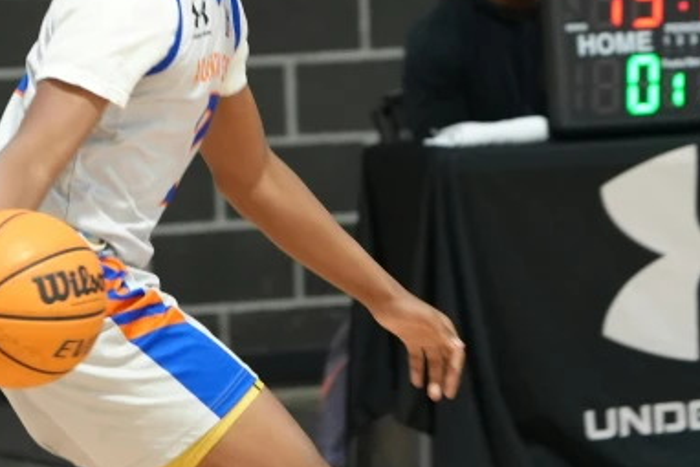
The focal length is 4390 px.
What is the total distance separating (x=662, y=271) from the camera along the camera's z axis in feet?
37.2

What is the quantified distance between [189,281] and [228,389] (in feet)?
33.1

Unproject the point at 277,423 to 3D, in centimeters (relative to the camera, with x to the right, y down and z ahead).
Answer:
(-11, 28, 638)

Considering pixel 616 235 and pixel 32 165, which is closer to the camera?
pixel 32 165

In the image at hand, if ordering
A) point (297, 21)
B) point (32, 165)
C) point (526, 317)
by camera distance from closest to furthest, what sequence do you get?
point (32, 165), point (526, 317), point (297, 21)

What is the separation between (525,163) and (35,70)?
16.9ft

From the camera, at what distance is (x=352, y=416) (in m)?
11.8

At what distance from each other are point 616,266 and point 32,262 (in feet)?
19.0

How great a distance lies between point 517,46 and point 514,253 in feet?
6.31

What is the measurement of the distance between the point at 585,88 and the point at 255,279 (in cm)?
538

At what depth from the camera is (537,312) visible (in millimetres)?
11263

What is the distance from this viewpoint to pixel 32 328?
561 centimetres

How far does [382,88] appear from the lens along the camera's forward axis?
16672 millimetres

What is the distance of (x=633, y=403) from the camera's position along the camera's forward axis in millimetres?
11328

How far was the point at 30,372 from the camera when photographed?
5710mm

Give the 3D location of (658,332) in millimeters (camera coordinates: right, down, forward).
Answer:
(796, 255, 11349)

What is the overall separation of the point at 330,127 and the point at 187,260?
753mm

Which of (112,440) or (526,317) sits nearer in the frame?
(112,440)

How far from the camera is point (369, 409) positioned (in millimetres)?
11606

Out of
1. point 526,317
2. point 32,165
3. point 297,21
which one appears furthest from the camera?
point 297,21

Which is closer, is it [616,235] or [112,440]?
[112,440]

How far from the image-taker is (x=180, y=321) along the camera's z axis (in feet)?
21.2

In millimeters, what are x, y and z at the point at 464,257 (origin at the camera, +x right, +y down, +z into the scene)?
(290, 60, 11118)
